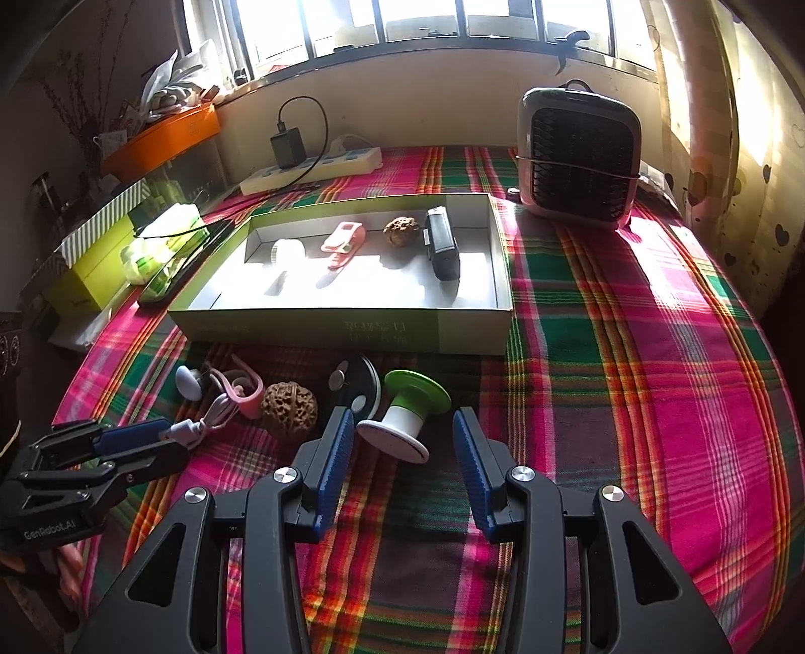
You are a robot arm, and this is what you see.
**What's the end-to-end length of the pink clip at (345, 241) (meters)? Reply in plain English.**
About 0.042 m, I think.

**between the pink clip at (345, 241) and the walnut at (289, 407) which is further from camera
Reply in plain English.**
The pink clip lies farther out.

